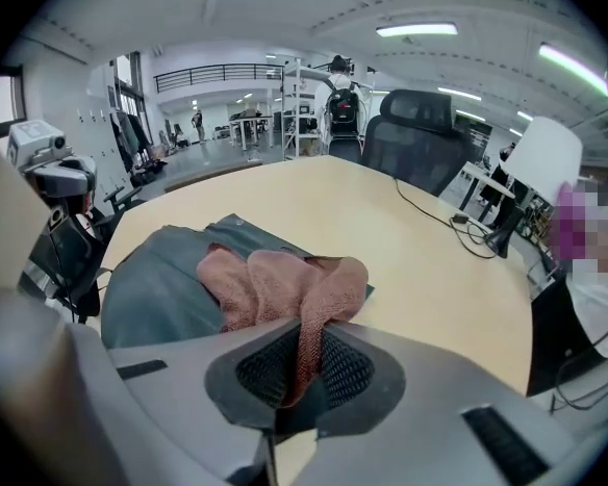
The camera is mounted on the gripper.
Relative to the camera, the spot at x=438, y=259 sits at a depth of 25cm.
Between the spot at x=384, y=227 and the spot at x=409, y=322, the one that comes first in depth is the spot at x=409, y=322.
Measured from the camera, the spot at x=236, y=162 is 280cm away.
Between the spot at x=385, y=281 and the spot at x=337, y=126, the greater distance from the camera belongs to the spot at x=337, y=126.
